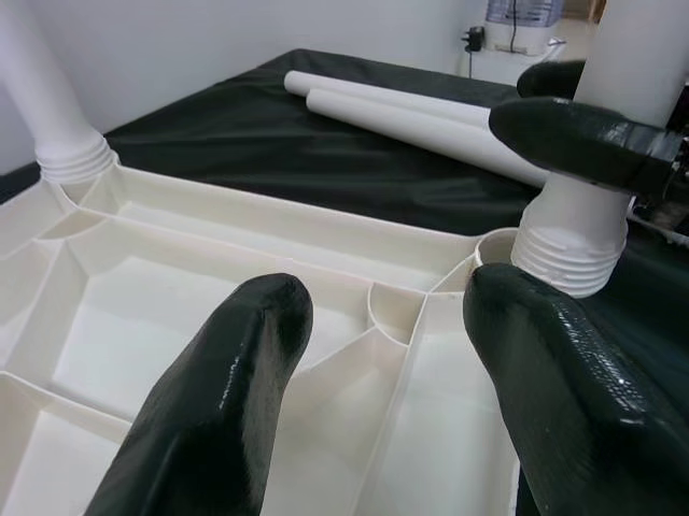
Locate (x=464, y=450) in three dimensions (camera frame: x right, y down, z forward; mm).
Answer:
(49, 81, 180)

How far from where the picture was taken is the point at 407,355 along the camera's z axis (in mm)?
207

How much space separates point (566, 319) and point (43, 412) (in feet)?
0.73

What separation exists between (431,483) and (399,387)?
0.137 feet

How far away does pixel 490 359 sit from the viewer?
0.293ft

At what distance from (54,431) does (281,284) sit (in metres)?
0.16

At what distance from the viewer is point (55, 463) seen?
178 millimetres

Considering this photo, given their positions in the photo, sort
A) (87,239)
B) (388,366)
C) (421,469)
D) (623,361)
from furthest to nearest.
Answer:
(87,239)
(388,366)
(421,469)
(623,361)

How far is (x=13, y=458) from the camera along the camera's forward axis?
178 mm

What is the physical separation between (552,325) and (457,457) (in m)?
0.13

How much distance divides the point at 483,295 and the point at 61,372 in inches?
8.48

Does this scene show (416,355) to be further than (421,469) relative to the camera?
Yes

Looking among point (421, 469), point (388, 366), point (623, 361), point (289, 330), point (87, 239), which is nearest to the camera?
point (623, 361)

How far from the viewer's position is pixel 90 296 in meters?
0.26

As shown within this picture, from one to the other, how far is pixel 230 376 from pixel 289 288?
0.115ft

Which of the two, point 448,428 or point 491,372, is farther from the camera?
point 448,428

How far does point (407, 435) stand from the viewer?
0.19 m

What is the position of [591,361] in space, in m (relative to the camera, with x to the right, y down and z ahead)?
(0.035, 0.015, 0.061)

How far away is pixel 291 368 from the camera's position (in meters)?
0.09

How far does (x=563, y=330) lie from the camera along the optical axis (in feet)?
0.22

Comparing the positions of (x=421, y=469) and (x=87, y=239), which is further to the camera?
(x=87, y=239)

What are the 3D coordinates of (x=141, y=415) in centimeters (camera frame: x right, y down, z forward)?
(-2.9, 2.2, 6.1)

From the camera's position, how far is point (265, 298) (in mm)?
83
